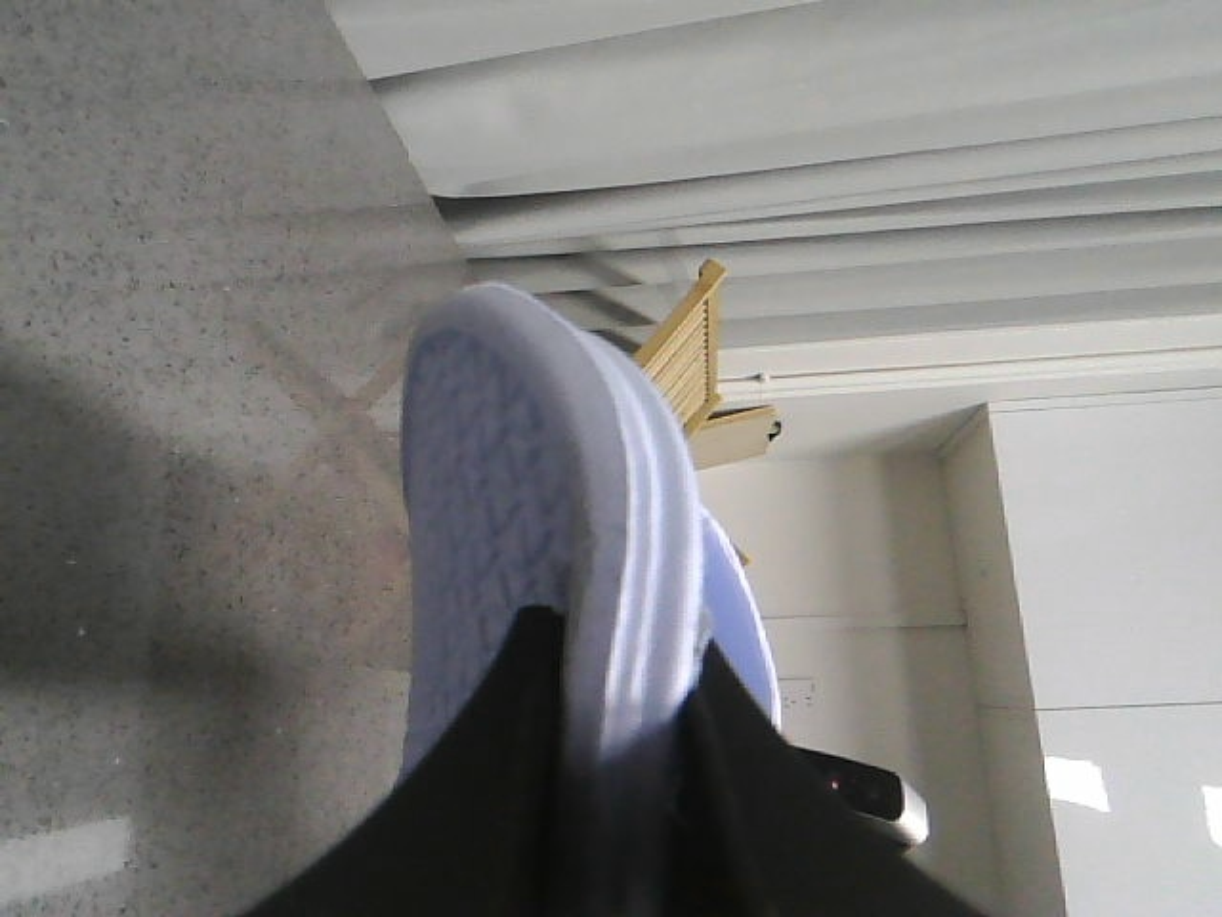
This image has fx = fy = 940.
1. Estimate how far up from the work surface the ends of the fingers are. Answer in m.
0.221 m.
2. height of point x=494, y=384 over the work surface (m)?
0.206 m.
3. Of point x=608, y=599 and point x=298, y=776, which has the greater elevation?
Point x=608, y=599.
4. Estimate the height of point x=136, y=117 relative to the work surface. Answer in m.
0.000 m.
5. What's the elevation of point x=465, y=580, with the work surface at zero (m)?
0.197 m.
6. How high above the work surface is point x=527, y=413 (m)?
0.212 m.
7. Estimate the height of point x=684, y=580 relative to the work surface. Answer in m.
0.232 m.
